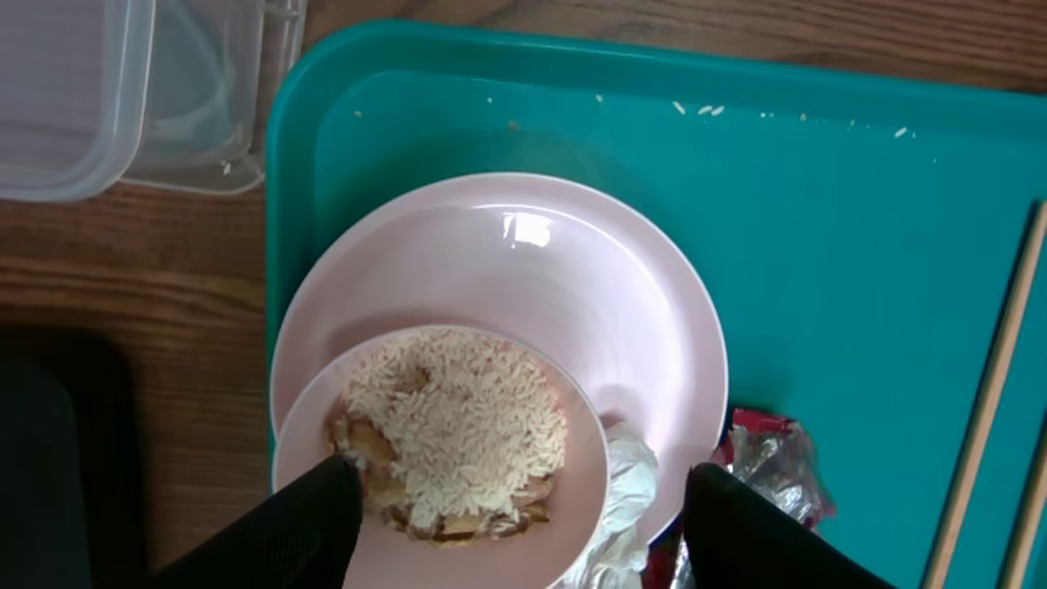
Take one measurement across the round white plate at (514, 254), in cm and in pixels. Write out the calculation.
Actual size ~ 17.5 cm
Opposite edges: (310, 273), (725, 394)
Size in pixels = sqrt((725 - 310)**2 + (394 - 273)**2) = 432 px
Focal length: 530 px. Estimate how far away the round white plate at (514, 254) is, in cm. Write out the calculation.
Distance from the camera = focal length * actual size / size in pixels = 530 * 17.5 / 432 = 21.5 cm
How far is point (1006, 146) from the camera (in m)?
0.238
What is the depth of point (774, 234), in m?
0.236
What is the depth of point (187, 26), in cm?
19.5
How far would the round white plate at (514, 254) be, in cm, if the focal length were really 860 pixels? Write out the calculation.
Distance from the camera = focal length * actual size / size in pixels = 860 * 17.5 / 432 = 34.8 cm
